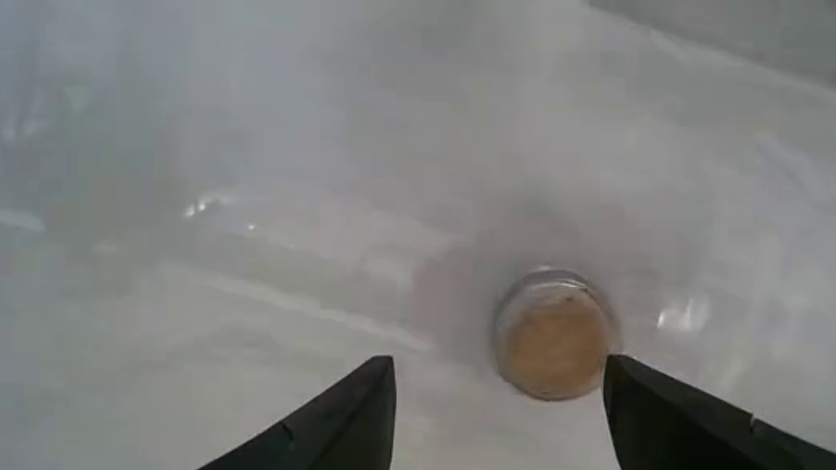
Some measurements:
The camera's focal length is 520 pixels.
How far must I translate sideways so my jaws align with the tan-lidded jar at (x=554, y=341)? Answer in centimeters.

From here, 1.9 centimeters to the right.

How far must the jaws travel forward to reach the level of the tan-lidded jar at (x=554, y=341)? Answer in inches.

Estimated 1.8 inches.

